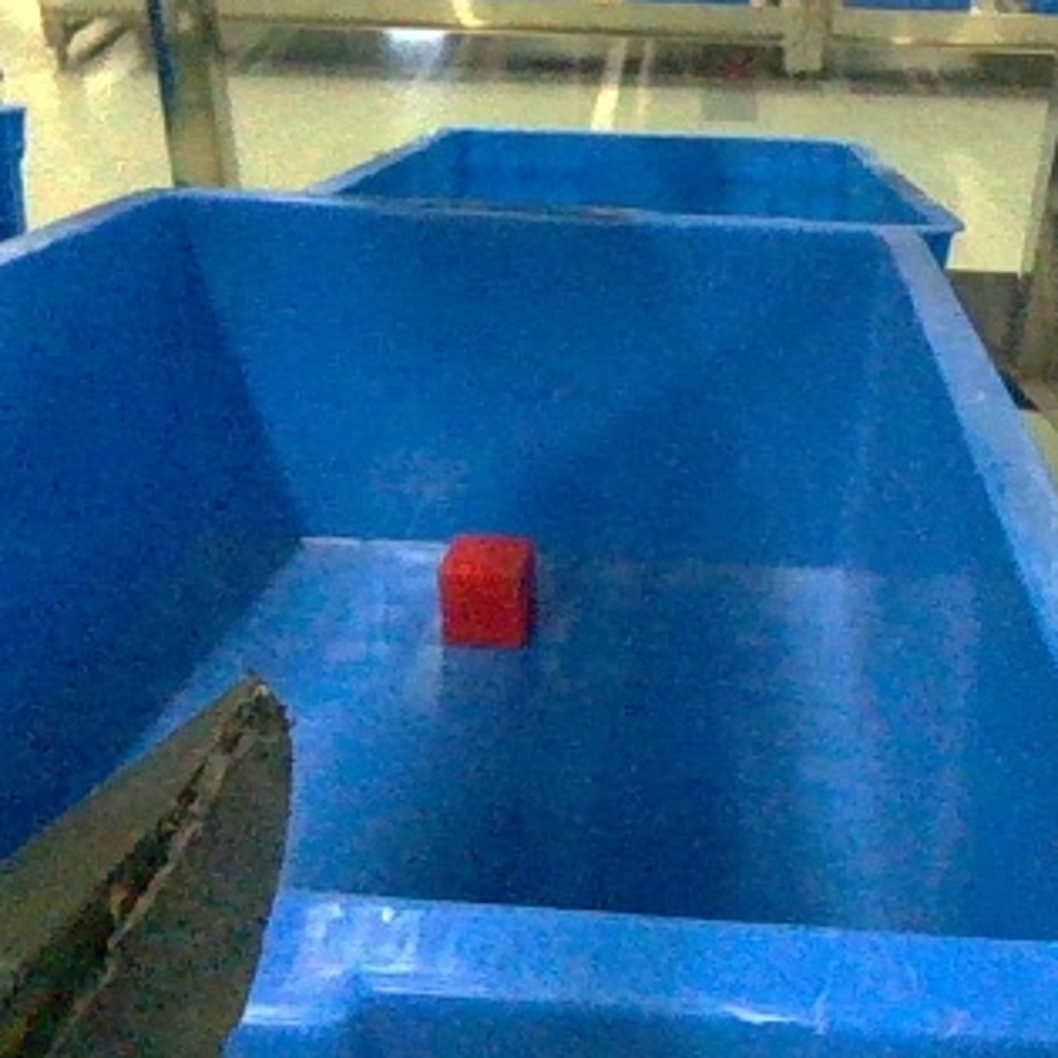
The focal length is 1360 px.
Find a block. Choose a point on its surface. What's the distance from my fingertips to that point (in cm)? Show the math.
Where the fingertips would meet: at (844, 744), depth ≈ 10.1 cm
Block: at (488, 589), depth ≈ 55.6 cm
Forward = object depth - fingertip depth = 55.6 - 10.1 = 45.5 cm
Right of the fingertips ≈ -10.6 cm
Down from the fingertips ≈ 3.9 cm
Straight-line distance = √(forward² + right² + down²) = √(45.5² + (-10.6)² + 3.9²) = 46.9 cm
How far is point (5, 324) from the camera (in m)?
0.474
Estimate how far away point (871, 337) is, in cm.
60.4
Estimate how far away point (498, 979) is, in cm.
16.2
